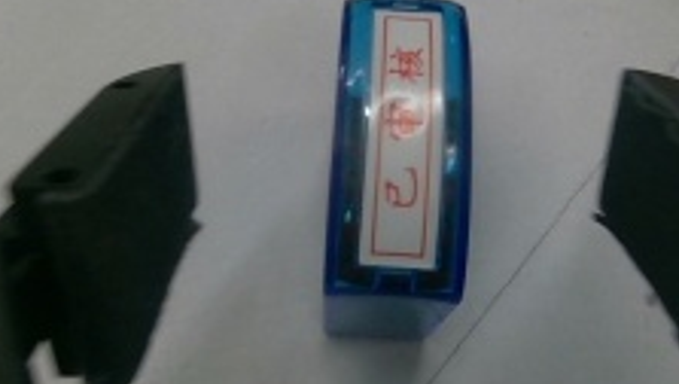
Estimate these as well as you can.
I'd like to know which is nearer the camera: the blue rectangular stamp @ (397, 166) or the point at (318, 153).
blue rectangular stamp @ (397, 166)
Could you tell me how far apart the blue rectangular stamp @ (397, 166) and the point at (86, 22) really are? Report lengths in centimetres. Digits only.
10.2
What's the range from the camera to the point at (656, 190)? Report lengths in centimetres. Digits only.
9.0
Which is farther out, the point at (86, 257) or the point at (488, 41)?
point at (488, 41)
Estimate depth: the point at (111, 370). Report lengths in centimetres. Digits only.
7.9
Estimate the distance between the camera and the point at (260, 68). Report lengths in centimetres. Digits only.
15.3
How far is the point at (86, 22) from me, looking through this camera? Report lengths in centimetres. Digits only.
15.6
